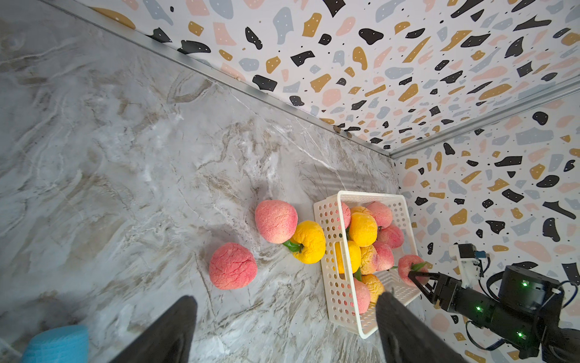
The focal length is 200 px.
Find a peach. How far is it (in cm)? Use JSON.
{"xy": [276, 216], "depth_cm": 32.0}
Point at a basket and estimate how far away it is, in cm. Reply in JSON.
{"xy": [341, 304], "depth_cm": 39.0}
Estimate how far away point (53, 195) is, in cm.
21.6
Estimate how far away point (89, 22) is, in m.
0.275
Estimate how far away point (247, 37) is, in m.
0.349
